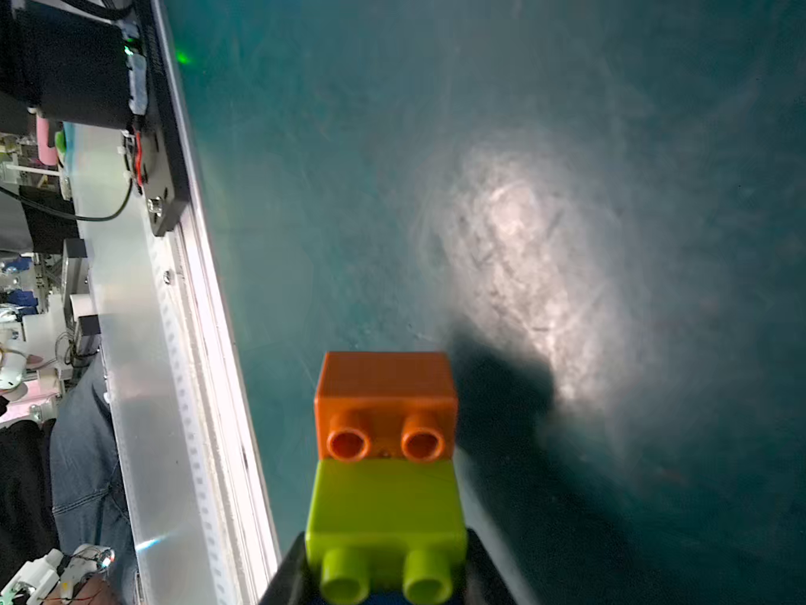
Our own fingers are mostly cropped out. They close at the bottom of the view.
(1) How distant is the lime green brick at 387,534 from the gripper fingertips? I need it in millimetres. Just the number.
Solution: 26
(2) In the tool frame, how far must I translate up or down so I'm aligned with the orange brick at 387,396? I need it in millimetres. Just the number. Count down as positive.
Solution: -39
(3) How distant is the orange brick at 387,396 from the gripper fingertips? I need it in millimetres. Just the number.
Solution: 41
